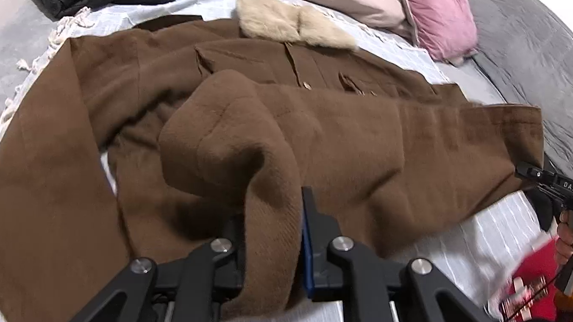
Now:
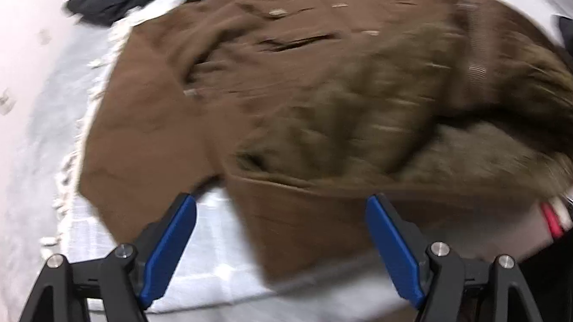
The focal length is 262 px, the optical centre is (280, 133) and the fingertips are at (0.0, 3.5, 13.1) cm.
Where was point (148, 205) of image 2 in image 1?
[41, 306]
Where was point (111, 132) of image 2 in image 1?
[8, 188]
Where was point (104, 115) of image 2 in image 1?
[2, 162]
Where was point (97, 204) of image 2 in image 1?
out of view
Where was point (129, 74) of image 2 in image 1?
[41, 112]
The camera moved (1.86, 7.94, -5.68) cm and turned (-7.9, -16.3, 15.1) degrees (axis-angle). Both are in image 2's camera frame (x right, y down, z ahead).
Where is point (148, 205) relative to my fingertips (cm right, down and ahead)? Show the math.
Match in image 1: (41, 306)
Lens distortion: too large to triangulate
Estimated depth ≈ 20.7 cm
Right of the camera ≈ -11.9 cm
Down from the camera ≈ 6.5 cm
Offset = (right, down, depth) − fingertips = (-11.9, 6.5, 20.7) − (0.0, 3.5, 13.1) = (-11.9, 3.0, 7.6) cm
Would closing now pinch that exact spot? no
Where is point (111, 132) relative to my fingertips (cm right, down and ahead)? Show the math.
Match in image 1: (8, 188)
Lens distortion: too large to triangulate
Estimated depth ≈ 24.0 cm
Right of the camera ≈ -18.3 cm
Down from the camera ≈ 0.0 cm
Offset = (right, down, depth) − fingertips = (-18.3, 0.0, 24.0) − (0.0, 3.5, 13.1) = (-18.3, -3.5, 10.9) cm
Would closing now pinch that exact spot? no
